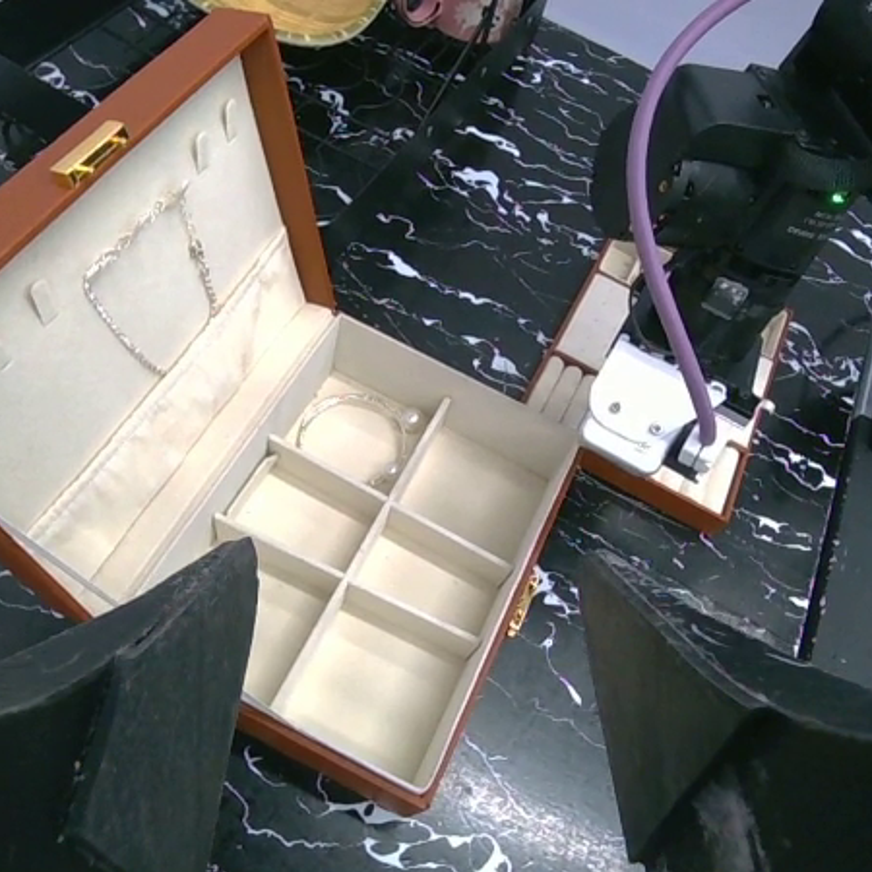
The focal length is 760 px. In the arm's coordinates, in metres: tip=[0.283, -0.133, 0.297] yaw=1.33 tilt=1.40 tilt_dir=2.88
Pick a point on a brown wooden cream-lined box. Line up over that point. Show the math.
Brown wooden cream-lined box: at (103, 427)
Where the gripper would land: (340, 764)
Error right in the picture ~ -0.119 m
Error up in the picture ~ 0.127 m
Picture right, in the arm's axes = (cos(yaw), sin(yaw)) = (cos(1.33), sin(1.33)) = (0.238, 0.971)
Picture up, in the arm's axes = (-sin(yaw), cos(yaw)) = (-0.971, 0.238)
Move = error right * picture right + error up * picture up = -0.119 * (0.238, 0.971) + 0.127 * (-0.971, 0.238) = (-0.152, -0.085) m
Target = tip + move = (0.283, -0.133) + (-0.152, -0.085) = (0.131, -0.218) m
Distance to move = sqrt((-0.152)**2 + (-0.085)**2) = 0.174 m
Lined up before moving (within 0.02 m)? 0.174 >= 0.02, so no
